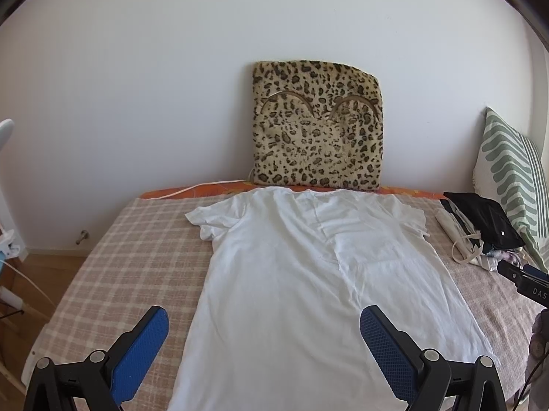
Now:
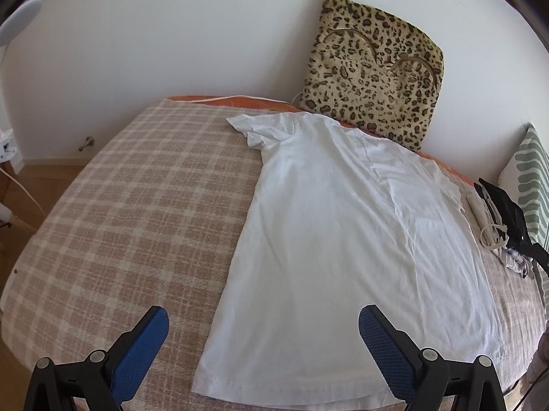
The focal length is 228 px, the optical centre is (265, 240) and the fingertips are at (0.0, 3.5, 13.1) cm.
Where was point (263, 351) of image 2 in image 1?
[211, 407]
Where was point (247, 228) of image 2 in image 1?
[197, 316]
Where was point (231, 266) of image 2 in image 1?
[185, 346]
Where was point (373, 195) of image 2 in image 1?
[315, 259]
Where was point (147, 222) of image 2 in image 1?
[127, 317]
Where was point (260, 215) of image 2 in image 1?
[207, 304]
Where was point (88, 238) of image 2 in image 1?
[87, 330]
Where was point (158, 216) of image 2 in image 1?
[135, 312]
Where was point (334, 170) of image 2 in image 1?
[279, 243]
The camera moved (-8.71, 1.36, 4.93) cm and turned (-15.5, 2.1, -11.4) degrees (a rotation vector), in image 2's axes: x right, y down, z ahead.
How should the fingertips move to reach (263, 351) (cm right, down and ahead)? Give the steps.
Same point in image 1: (211, 407)
Lens distortion: too large to triangulate
Estimated depth: about 16.4 cm
Right of the camera: about -0.1 cm
Down from the camera: about 8.8 cm
From the fingertips = (right, down, depth) - fingertips = (-0.1, 8.8, 16.4) - (0.0, 3.5, 13.1) = (-0.1, 5.3, 3.3) cm
Would closing now pinch that exact spot? no
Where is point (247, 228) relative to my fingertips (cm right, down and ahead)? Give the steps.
Same point in image 1: (197, 316)
Lens distortion: too large to triangulate
Estimated depth: about 22.9 cm
Right of the camera = (x - centre x) * depth / focal length = (247 - 265) * 22.9 / 228 = -1.8 cm
Down from the camera = (y - centre y) * depth / focal length = (228 - 240) * 22.9 / 228 = -1.2 cm
From the fingertips = (right, down, depth) - fingertips = (-1.8, -1.2, 22.9) - (0.0, 3.5, 13.1) = (-1.8, -4.7, 9.8) cm
Would closing now pinch that exact spot? no
